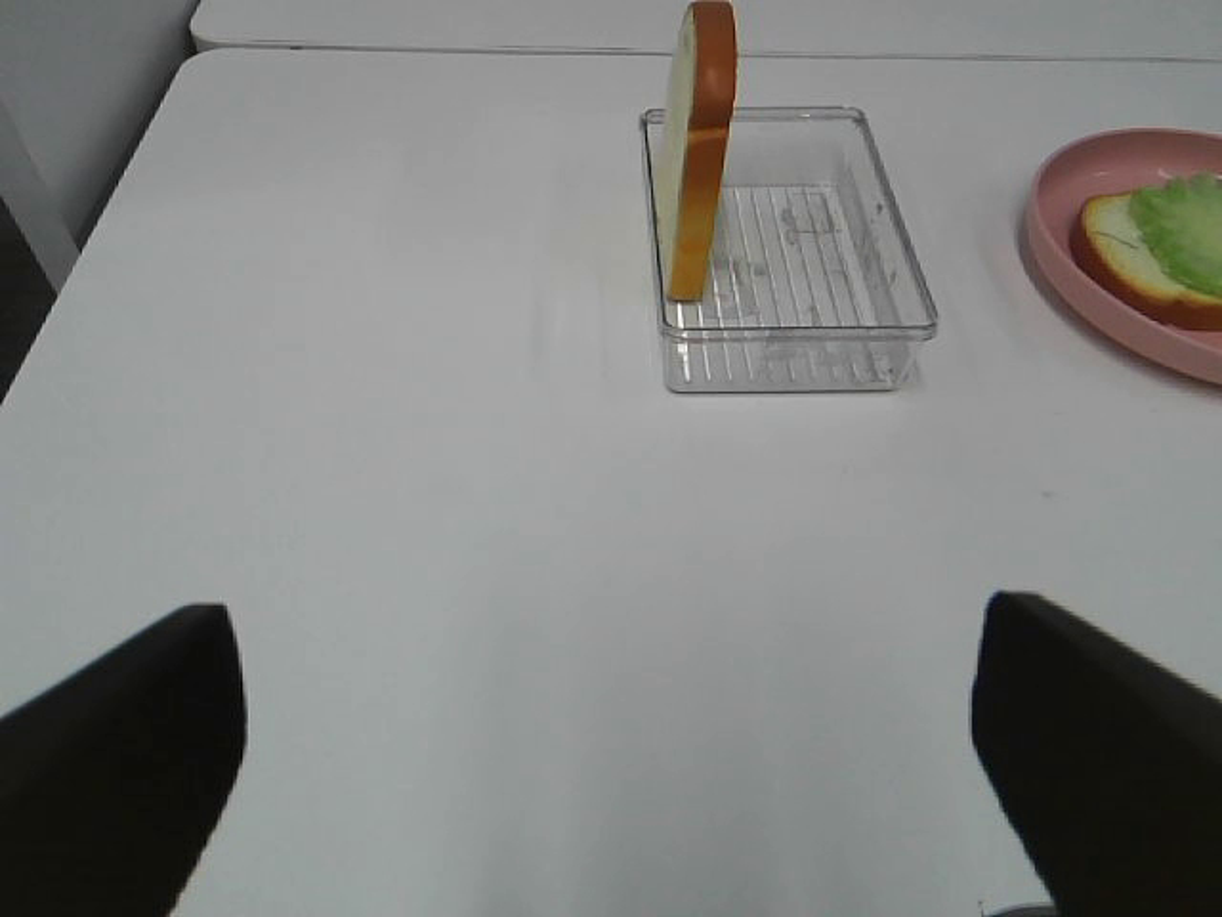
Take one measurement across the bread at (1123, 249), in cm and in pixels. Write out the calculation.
Actual size ≈ 9.1 cm
Opposite edges: (1084, 205), (1191, 328)
Size in the image = sqrt((1191 - 1084)^2 + (328 - 205)^2) = 163 px
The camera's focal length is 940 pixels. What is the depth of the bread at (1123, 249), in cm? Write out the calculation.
Depth = focal length * actual size / size in the image = 940 * 9.1 / 163 = 52.5 cm
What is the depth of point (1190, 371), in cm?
47.9
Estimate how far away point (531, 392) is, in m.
0.479
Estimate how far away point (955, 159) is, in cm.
61.6
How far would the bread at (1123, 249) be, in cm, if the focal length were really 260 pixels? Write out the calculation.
Depth = focal length * actual size / size in the image = 260 * 9.1 / 163 = 14.5 cm
